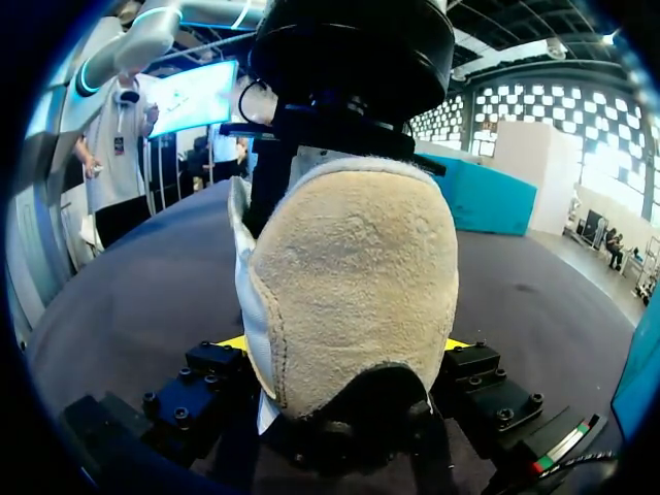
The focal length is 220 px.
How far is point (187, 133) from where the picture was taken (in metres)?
2.397

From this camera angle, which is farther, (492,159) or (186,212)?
(492,159)

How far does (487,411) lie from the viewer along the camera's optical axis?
41 millimetres

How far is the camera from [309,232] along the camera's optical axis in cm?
5.6

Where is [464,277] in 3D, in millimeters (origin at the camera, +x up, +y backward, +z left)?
(-30, -235, -146)

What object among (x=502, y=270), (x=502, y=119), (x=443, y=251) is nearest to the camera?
(x=443, y=251)

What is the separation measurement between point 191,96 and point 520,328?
241.5 cm

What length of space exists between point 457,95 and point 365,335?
26.460ft

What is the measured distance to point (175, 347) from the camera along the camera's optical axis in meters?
0.111

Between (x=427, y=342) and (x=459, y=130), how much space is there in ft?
24.427

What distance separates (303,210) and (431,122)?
8.159m

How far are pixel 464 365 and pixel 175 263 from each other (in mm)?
291

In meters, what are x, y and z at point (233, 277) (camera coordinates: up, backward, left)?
(-0.025, -0.198, 0.112)

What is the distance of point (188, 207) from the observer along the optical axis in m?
0.421

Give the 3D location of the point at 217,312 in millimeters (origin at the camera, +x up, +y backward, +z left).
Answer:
(-49, -152, 105)

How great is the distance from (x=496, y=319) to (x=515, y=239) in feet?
1.178

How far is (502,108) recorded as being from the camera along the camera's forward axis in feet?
12.502

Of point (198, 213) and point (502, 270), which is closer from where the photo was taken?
point (502, 270)

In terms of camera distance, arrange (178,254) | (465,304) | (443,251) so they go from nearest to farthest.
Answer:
1. (443,251)
2. (465,304)
3. (178,254)

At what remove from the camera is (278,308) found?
0.058 meters

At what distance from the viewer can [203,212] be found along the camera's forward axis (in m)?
0.384

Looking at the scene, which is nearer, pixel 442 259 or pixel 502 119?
pixel 442 259

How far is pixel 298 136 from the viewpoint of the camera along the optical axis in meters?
0.099
